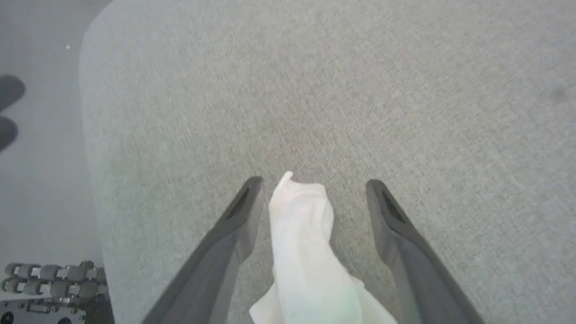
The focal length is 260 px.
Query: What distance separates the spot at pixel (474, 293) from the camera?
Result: 12.3 cm
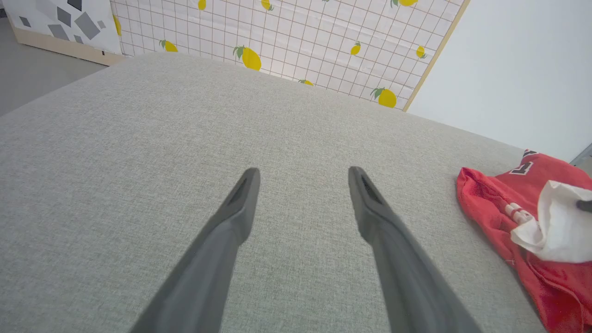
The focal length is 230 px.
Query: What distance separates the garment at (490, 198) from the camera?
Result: 24.5 cm
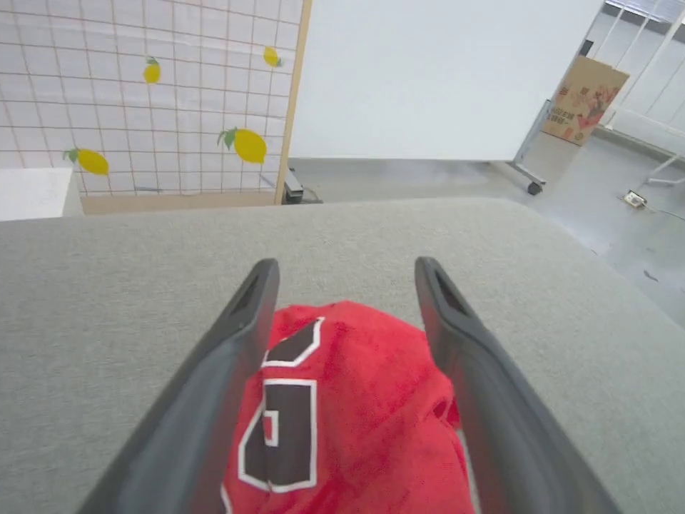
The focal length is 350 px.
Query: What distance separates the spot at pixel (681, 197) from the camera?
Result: 235.9 cm
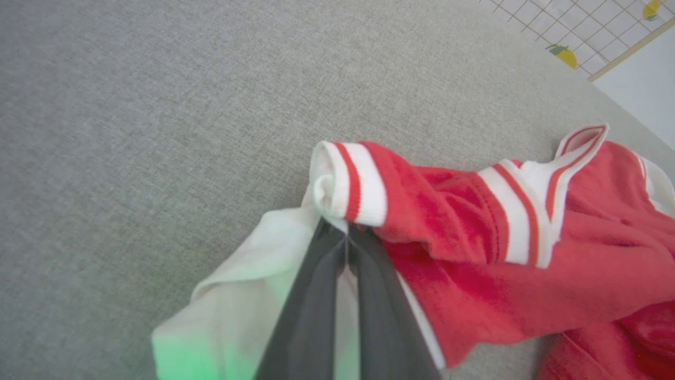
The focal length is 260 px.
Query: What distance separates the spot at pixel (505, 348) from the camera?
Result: 11.8 cm
